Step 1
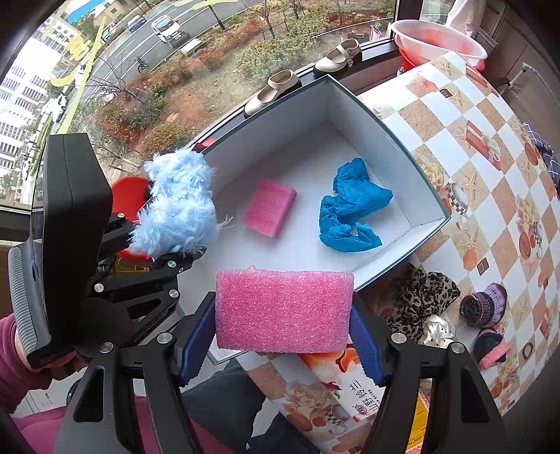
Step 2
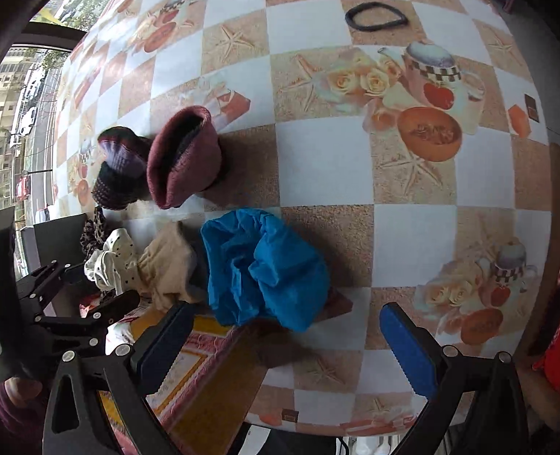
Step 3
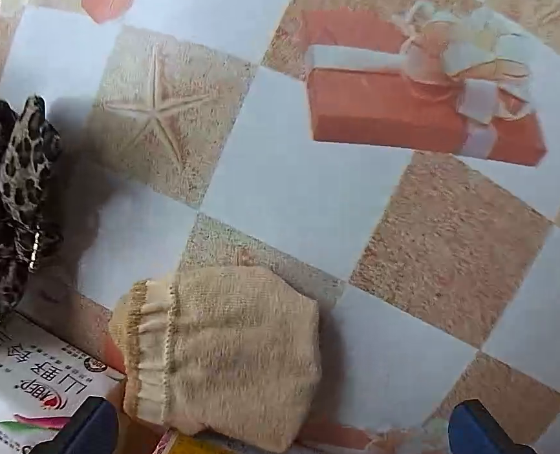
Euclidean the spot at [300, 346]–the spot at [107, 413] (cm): 7.2
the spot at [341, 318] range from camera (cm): 15.8
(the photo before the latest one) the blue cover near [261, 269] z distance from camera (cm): 12.4
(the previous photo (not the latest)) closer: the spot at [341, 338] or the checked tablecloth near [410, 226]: checked tablecloth near [410, 226]
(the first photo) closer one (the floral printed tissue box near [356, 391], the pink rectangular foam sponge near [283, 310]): pink rectangular foam sponge
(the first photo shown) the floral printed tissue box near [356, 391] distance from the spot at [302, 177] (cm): 28.3
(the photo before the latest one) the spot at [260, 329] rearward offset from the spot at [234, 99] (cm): 3.2
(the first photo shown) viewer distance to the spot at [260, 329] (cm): 10.1
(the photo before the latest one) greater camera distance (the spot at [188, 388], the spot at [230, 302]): spot at [230, 302]
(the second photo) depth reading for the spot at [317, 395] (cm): 18.7
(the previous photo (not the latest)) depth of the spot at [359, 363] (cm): 16.9
